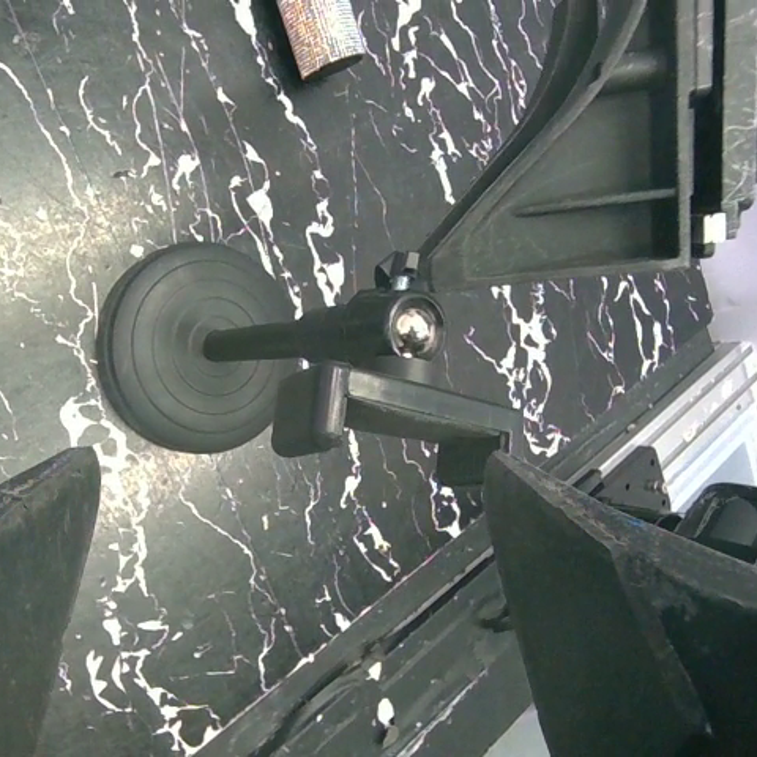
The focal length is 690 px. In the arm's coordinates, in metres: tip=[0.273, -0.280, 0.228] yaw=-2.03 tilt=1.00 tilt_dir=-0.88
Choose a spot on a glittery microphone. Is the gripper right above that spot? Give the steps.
Glittery microphone: at (319, 62)
Going straight down, the gripper lands at: (53, 419)
Offset right in the image ≈ 0.133 m
Offset up in the image ≈ 0.198 m
Image right, in the arm's axes = (cos(yaw), sin(yaw)) = (cos(-2.03), sin(-2.03)) = (-0.443, -0.896)
Image up, in the arm's axes = (-sin(yaw), cos(yaw)) = (0.896, -0.443)
Move = offset right × image right + offset up × image up = 0.133 × (-0.443, -0.896) + 0.198 × (0.896, -0.443) = (0.118, -0.207) m
New position = tip + move = (0.273, -0.280) + (0.118, -0.207) = (0.391, -0.487) m
Length of the move = √(0.118² + (-0.207)²) = 0.238 m
Lined up (within 0.02 m)? 0.238 ≥ 0.02, so no
